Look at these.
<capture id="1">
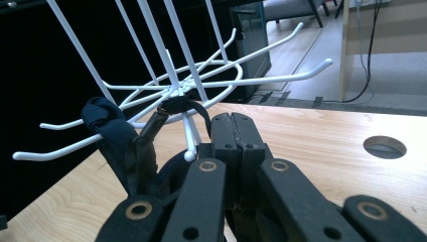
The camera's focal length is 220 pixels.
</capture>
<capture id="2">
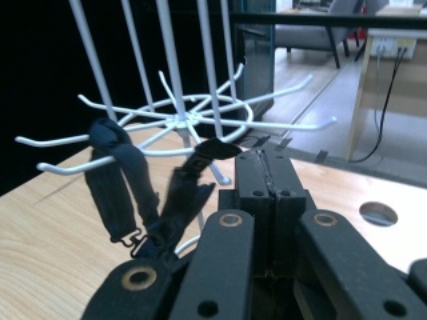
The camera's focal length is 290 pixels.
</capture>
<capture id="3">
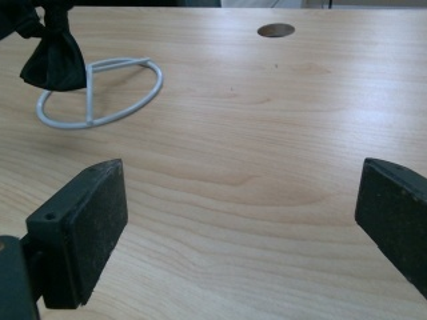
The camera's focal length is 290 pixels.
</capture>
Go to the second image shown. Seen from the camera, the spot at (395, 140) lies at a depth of 167.8 cm.
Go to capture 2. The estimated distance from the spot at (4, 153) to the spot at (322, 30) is 273.6 cm.
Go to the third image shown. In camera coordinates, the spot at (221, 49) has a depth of 35.9 cm.
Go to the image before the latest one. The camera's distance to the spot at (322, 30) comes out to 270.9 cm.
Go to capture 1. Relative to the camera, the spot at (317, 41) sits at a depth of 235.1 cm.
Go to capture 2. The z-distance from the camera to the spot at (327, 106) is 214.6 cm.
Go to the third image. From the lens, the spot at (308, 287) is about 14.9 cm away.
